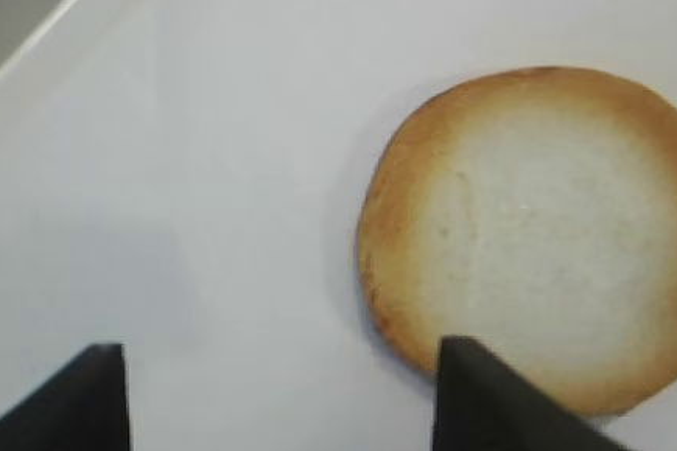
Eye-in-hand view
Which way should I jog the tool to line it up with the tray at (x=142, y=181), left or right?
Left.

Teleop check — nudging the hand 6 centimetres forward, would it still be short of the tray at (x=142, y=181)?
Yes.

